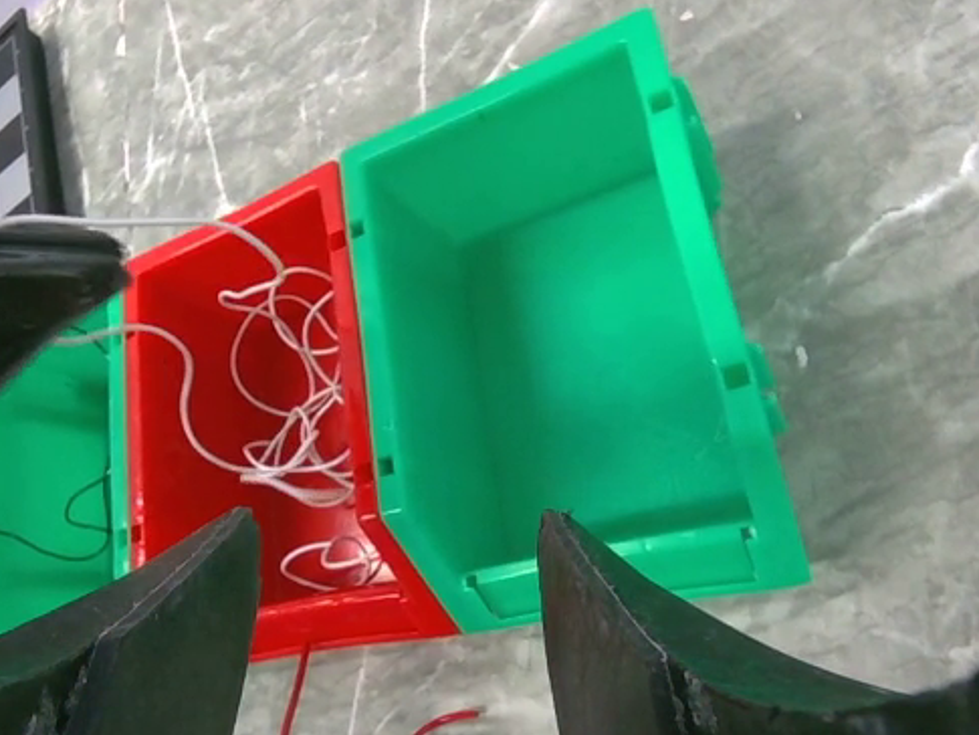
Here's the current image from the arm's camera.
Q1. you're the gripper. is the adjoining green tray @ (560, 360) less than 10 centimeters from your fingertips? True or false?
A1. false

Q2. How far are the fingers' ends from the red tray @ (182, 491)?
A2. 213 millimeters

